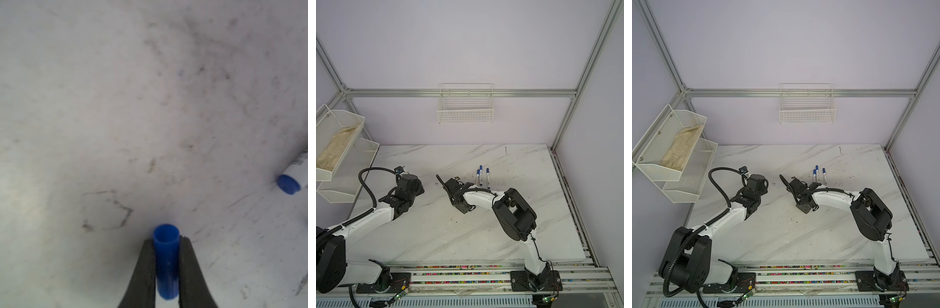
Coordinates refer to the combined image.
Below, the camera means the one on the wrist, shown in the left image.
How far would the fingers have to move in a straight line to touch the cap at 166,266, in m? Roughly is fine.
I estimate 0.01 metres.

